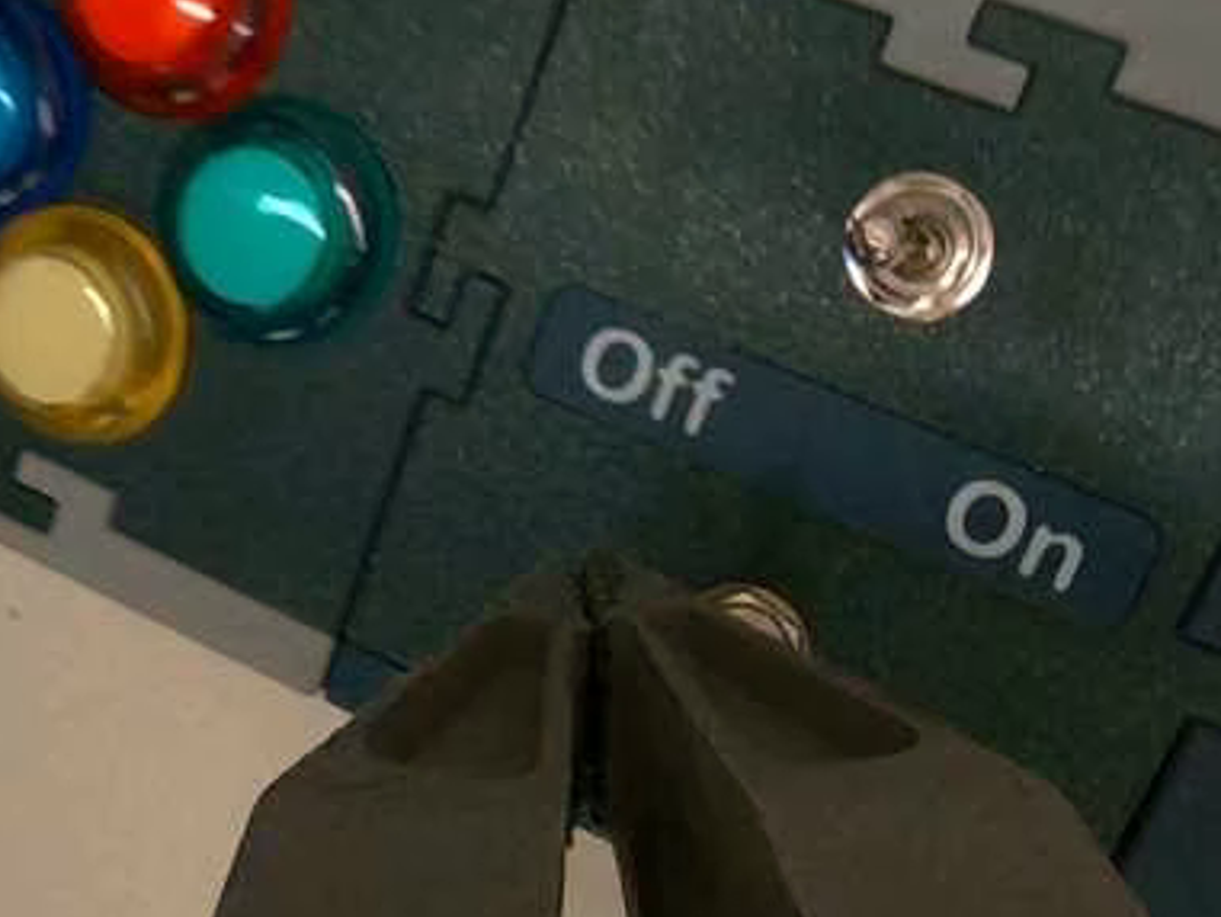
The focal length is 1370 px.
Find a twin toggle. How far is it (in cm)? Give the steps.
Position in the image: (918, 248)
Edge pixels: (844, 248), (995, 248)
Size in pixels = 995 - 844 = 151 px
Physical size ≈ 1.7 cm
Depth = focal length · physical size / size in pixels = 1370 · 1.7 / 151 = 15.4 cm
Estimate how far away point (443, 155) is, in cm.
17.2
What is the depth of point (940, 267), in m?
0.16
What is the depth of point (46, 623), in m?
0.30
